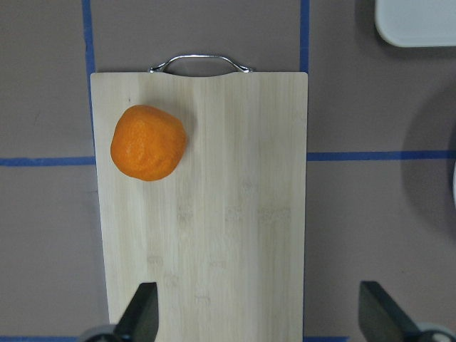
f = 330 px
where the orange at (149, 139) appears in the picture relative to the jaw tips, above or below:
Above
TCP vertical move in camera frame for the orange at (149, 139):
Up
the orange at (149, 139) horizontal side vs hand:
Left
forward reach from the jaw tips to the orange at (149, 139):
154 mm
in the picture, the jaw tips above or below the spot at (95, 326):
Above
